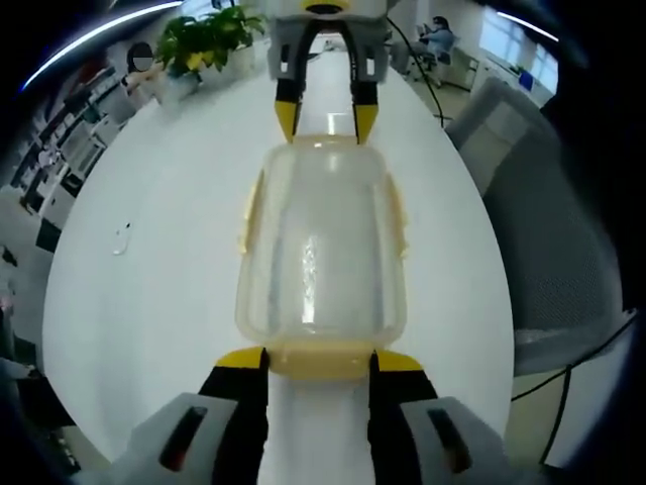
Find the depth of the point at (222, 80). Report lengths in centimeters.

48.1

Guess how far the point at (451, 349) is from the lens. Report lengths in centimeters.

17.2

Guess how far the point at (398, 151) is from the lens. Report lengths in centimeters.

28.4

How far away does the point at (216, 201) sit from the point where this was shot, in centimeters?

26.6

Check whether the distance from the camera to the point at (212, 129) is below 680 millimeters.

yes

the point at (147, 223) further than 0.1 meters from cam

yes

